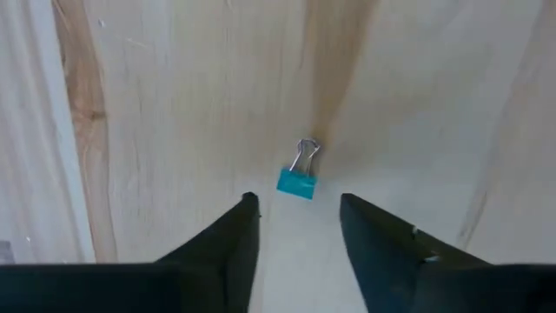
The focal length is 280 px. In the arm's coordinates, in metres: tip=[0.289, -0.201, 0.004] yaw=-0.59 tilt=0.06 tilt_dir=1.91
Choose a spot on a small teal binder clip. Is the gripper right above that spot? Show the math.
Small teal binder clip: at (296, 182)
Spot straight below the gripper: (304, 195)
Gap right in the image ≈ -0.003 m
Gap up in the image ≈ 0.006 m
Image right, in the arm's axes = (cos(yaw), sin(yaw)) = (cos(-0.59), sin(-0.59)) = (0.831, -0.556)
Image up, in the arm's axes = (-sin(yaw), cos(yaw)) = (0.556, 0.831)
Move = gap right × image right + gap up × image up = -0.003 × (0.831, -0.556) + 0.006 × (0.556, 0.831) = (0.001, 0.007) m
Goal = tip + move = (0.289, -0.201) + (0.001, 0.007) = (0.290, -0.194) m
Length of the move = √(0.001² + 0.007²) = 0.007 m
Lined up (within 0.02 m)? 0.007 < 0.02, so yes
